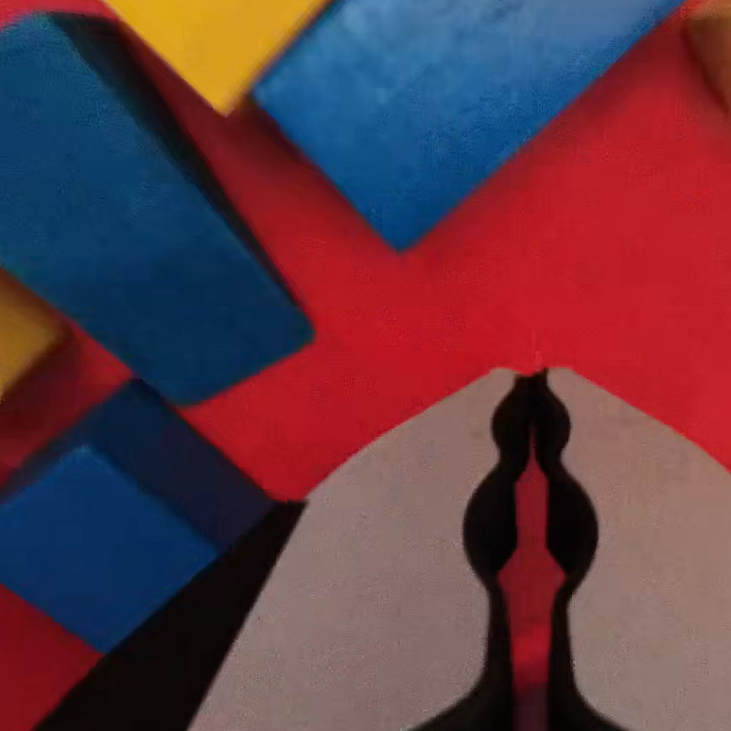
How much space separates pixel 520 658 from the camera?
0.183m

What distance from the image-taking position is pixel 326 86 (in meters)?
0.106

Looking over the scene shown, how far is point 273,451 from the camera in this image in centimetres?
16.3

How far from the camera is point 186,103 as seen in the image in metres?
0.139
